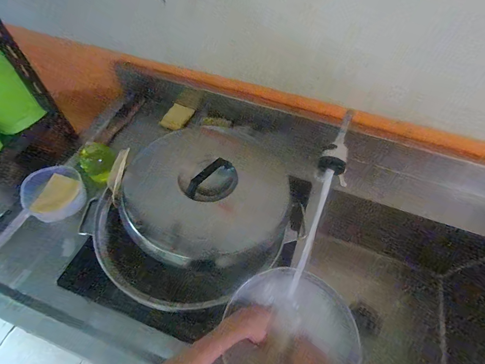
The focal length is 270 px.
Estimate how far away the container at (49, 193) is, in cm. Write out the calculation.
Edge pixels: (19, 194), (86, 194)
Real size ≈ 17.0 cm
Apparent size = 86 − 19 = 67 px
Depth = focal length × real size / apparent size = 270 × 17.0 / 67 = 68.5 cm
